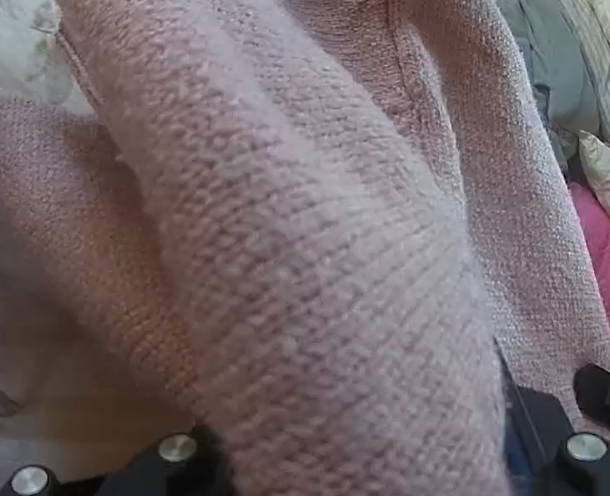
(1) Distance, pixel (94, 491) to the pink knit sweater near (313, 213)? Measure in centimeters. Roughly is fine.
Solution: ~6 cm
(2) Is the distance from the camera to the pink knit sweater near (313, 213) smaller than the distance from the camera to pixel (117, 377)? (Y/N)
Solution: Y
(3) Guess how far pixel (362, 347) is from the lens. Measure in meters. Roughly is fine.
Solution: Looks like 0.07 m.
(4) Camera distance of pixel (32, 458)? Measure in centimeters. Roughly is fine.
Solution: Around 12 cm.
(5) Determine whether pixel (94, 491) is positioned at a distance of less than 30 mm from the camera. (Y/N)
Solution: N
